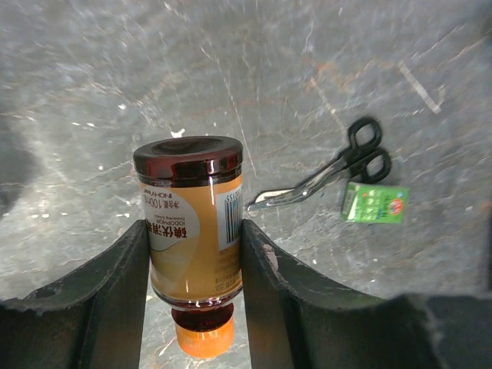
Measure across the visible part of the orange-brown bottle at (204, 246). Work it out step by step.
True span ≈ 2.9 cm
Edges: (150, 246), (239, 246)
Span in the image = 239 - 150 = 89 px
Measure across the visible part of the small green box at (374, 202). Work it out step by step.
True span ≈ 3.4 cm
Edges: (372, 222), (376, 185)
Span in the image = sqrt((376 - 372)^2 + (222 - 185)^2) = 37 px
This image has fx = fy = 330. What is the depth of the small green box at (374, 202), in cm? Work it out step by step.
Depth = focal length * true span / span in the image = 330 * 3.4 / 37 = 30.3 cm
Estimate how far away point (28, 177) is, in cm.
24.1
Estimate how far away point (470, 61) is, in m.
0.311
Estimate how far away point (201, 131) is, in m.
0.264
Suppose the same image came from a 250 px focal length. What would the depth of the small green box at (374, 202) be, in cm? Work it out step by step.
Depth = focal length * true span / span in the image = 250 * 3.4 / 37 = 23.0 cm
